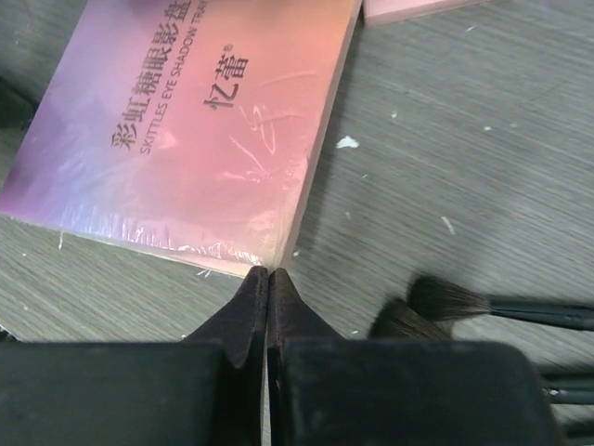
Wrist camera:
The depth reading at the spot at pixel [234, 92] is 184 mm.
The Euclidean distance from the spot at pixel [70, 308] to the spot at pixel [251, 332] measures 193 mm.
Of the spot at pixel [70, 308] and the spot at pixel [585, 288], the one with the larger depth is the spot at pixel [70, 308].
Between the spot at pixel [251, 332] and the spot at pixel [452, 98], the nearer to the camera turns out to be the spot at pixel [251, 332].
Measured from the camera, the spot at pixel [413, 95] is 207 mm away.
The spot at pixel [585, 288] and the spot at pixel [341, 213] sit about 117 mm from each other.
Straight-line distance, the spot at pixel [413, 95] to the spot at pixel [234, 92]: 91 mm.
